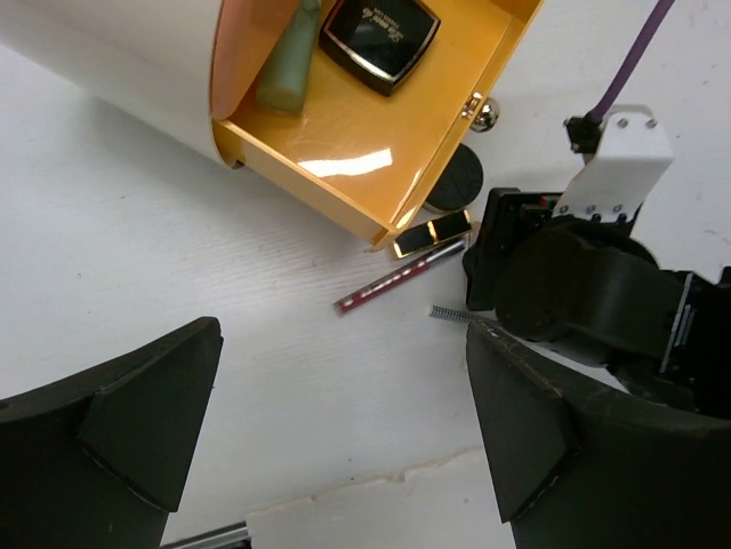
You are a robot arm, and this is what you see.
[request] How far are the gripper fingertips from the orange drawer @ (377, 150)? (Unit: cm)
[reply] 19.6 cm
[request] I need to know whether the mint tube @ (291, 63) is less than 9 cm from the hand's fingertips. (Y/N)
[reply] N
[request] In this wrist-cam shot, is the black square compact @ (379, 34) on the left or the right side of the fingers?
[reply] Right
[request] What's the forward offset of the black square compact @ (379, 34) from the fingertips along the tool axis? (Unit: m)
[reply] 0.236 m
